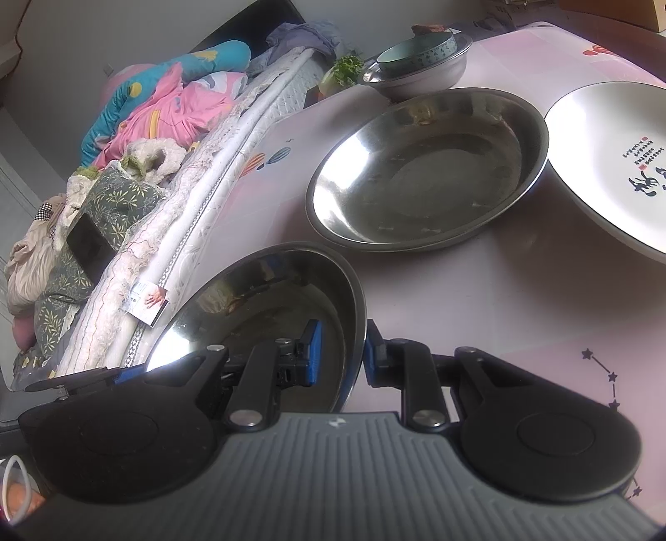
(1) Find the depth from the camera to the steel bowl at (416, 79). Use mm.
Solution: Roughly 318 millimeters.
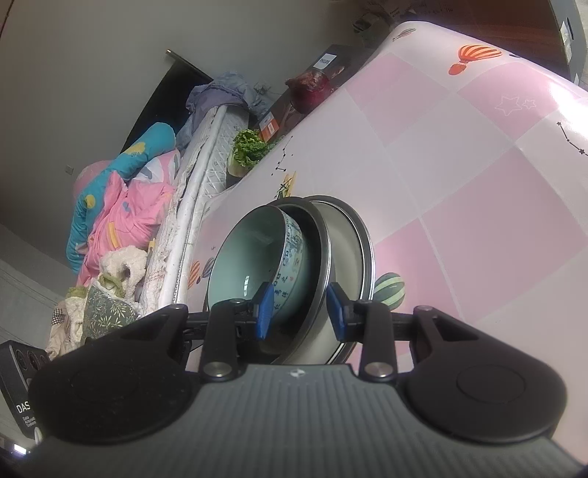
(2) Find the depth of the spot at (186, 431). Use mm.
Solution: Roughly 36 millimeters.
